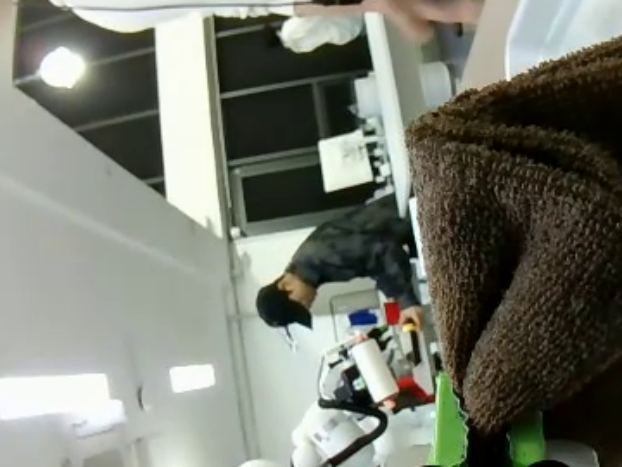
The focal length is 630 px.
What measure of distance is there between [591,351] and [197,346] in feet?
15.969

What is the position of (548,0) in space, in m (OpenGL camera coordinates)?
(0.165, 0.164, -0.401)

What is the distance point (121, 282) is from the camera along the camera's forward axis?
3724 millimetres

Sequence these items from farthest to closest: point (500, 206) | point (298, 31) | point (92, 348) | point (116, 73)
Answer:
point (116, 73)
point (298, 31)
point (92, 348)
point (500, 206)

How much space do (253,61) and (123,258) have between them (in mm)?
3008

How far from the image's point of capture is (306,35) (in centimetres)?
516.3

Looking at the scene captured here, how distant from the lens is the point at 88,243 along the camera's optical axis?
3403 millimetres

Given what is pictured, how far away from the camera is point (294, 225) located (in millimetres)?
5998

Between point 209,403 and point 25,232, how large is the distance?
246.5 centimetres

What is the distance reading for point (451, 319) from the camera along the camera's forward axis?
0.125 m

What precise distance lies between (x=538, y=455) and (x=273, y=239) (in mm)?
5886

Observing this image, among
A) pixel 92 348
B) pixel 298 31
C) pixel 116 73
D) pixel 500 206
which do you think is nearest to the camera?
pixel 500 206

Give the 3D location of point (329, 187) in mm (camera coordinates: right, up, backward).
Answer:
(161, 413, -5679)

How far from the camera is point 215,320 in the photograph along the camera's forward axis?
537.5 cm

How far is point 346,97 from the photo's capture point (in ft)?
20.052

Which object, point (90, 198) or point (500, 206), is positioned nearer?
point (500, 206)

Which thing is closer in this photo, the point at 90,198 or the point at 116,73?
the point at 90,198

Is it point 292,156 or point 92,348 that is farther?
point 292,156

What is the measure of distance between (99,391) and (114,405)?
0.178 m

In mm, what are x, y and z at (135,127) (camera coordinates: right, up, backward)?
(-1672, 998, -5778)

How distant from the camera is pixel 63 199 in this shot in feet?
10.470

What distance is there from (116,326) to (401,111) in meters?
2.260

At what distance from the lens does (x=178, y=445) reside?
12.961 feet
